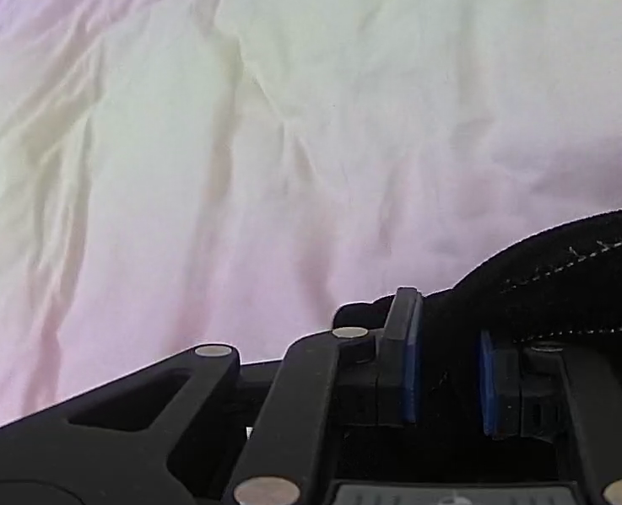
What's the z-distance of the point at (332, 72) from the camera?
A) 7.7 cm
B) 28.7 cm
C) 55.5 cm
D) 14.8 cm
Answer: B
What's the z-distance of the point at (246, 312) from the camera?
A) 8.3 cm
B) 27.3 cm
C) 15.1 cm
D) 49.4 cm
Answer: B
What's the z-distance of the point at (376, 210) from the camera?
A) 40.0 cm
B) 64.2 cm
C) 103.2 cm
D) 24.9 cm
Answer: D
What's the z-distance of the point at (129, 249) from the camera?
A) 63.8 cm
B) 33.4 cm
Answer: B
What's the z-distance of the point at (15, 295) from the camera?
A) 37.3 cm
B) 70.1 cm
Answer: A
